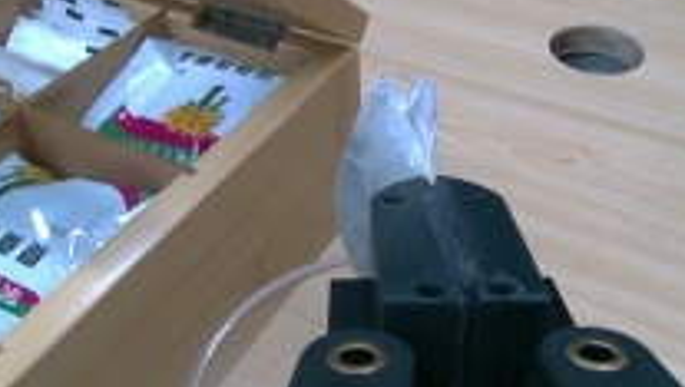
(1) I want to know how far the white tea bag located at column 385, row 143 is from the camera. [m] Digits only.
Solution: 0.115
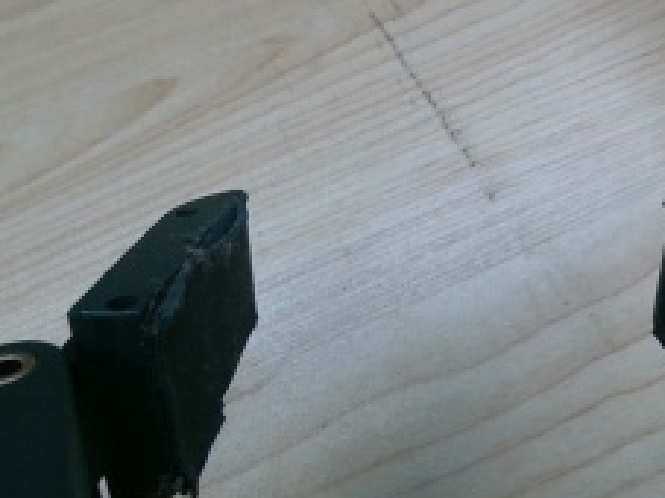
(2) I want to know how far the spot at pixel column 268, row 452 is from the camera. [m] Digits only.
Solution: 0.135
